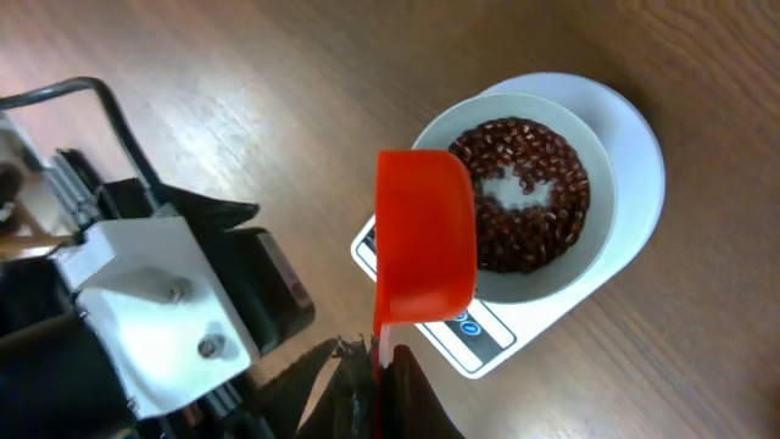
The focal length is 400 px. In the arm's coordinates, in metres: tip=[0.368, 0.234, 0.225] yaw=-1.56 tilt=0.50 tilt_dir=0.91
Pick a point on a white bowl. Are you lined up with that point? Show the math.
White bowl: pixel (513, 287)
Where the gripper would land: (497, 240)
Gap right in the picture: about 0.014 m
Gap up in the picture: about -0.025 m
Picture right, in the arm's axes = (cos(yaw), sin(yaw)) = (cos(-1.56), sin(-1.56)) = (0.011, -1.000)
Picture up, in the arm's axes = (-sin(yaw), cos(yaw)) = (1.000, 0.011)
Move = gap right * picture right + gap up * picture up = 0.014 * (0.011, -1.000) + (-0.025) * (1.000, 0.011) = (-0.025, -0.014) m
Target = tip + move = (0.368, 0.234) + (-0.025, -0.014) = (0.343, 0.220) m
Length of the move = sqrt((-0.025)^2 + (-0.014)^2) = 0.029 m
Lined up (within 0.02 m)? 0.029 >= 0.02, so no
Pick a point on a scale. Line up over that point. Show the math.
Scale: pixel (478, 339)
Where the gripper would land: (497, 240)
Gap right in the picture: about -0.016 m
Gap up in the picture: about -0.085 m
Picture right, in the arm's axes = (cos(yaw), sin(yaw)) = (cos(-1.56), sin(-1.56)) = (0.011, -1.000)
Picture up, in the arm's axes = (-sin(yaw), cos(yaw)) = (1.000, 0.011)
Move = gap right * picture right + gap up * picture up = -0.016 * (0.011, -1.000) + (-0.085) * (1.000, 0.011) = (-0.085, 0.015) m
Target = tip + move = (0.368, 0.234) + (-0.085, 0.015) = (0.283, 0.249) m
Length of the move = sqrt((-0.085)^2 + 0.015^2) = 0.086 m
Lined up before the move (within 0.02 m)? 0.086 >= 0.02, so no
